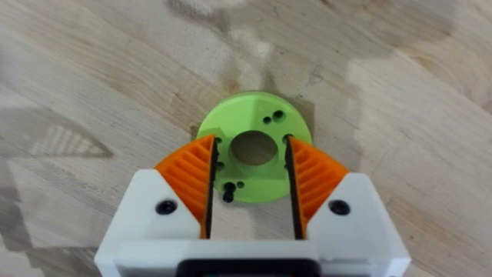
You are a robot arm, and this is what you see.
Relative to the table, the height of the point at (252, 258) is 154 millimetres.
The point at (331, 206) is 128 millimetres above the table.
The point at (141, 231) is 143 millimetres above the table.
